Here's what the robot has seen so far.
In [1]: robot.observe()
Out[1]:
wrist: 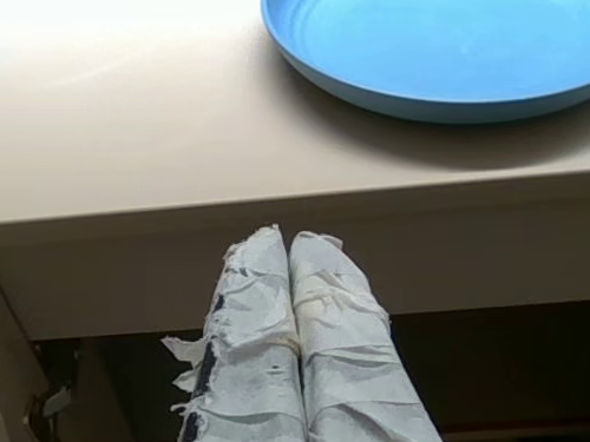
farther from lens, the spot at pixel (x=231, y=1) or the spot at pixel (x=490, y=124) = The spot at pixel (x=231, y=1)
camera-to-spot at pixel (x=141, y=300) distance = 15.4 inches
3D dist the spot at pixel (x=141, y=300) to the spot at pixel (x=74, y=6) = 7.8 inches
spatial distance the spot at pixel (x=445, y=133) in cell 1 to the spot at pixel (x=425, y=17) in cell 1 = 3.8 inches
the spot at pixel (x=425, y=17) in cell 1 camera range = 16.9 inches
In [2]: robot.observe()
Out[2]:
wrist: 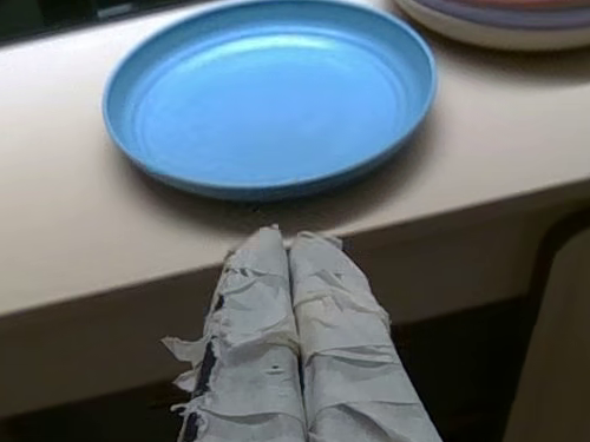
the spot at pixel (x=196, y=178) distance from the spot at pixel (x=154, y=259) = 2.4 inches
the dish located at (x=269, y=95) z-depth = 19.5 inches
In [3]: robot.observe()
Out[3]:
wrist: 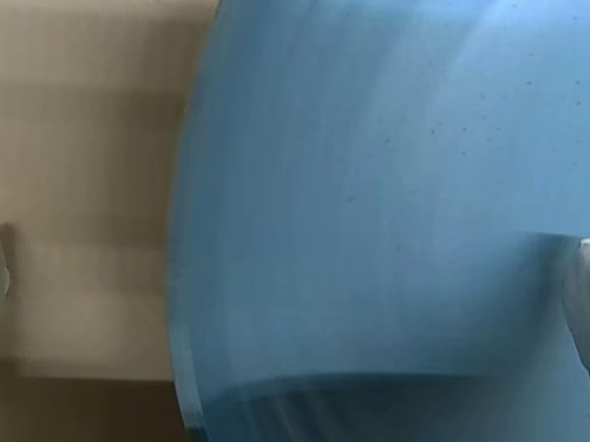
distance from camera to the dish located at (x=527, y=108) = 5.6 inches
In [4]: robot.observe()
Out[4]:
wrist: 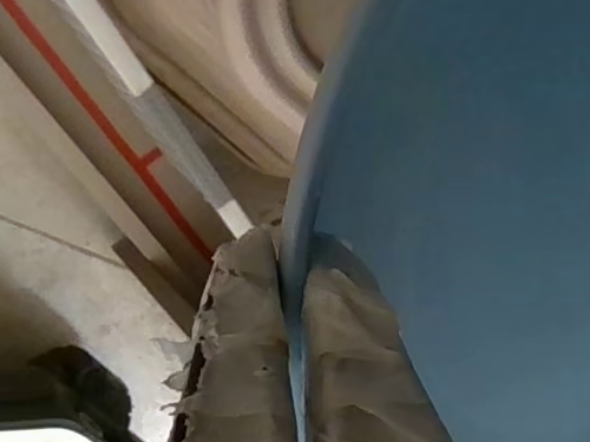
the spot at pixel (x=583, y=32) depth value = 7.0 inches
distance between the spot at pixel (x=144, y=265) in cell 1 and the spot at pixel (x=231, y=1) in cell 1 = 7.0 inches
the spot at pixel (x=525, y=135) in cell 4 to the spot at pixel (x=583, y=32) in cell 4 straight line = 1.0 inches
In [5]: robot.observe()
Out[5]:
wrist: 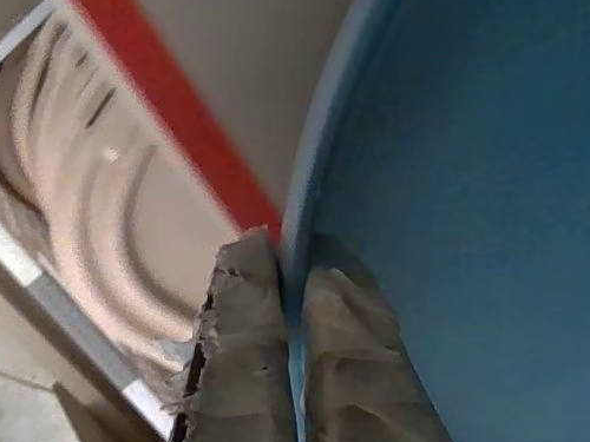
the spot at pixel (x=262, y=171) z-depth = 5.8 inches
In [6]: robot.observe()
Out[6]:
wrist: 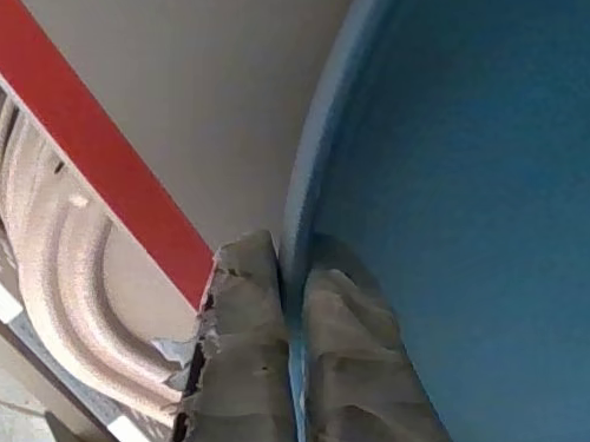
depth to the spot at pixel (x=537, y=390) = 8.2 inches
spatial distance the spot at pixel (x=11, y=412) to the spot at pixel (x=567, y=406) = 21.3 inches
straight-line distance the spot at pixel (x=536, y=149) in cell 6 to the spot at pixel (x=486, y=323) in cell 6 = 1.7 inches
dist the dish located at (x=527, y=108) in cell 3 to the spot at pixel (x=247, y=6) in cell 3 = 2.1 inches
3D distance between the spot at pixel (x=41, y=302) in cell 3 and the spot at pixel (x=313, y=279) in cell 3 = 1.9 inches
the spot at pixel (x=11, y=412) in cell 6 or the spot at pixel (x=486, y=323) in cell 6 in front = The spot at pixel (x=486, y=323) in cell 6
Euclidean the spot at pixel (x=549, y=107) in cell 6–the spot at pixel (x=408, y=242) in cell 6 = 1.8 inches
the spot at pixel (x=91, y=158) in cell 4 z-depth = 21.5 inches
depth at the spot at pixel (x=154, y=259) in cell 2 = 15.6 inches
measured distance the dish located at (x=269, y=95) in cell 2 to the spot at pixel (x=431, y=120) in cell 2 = 4.0 inches
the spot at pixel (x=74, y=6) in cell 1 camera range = 18.5 inches
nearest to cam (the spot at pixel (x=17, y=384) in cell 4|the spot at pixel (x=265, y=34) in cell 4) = The spot at pixel (x=265, y=34) in cell 4
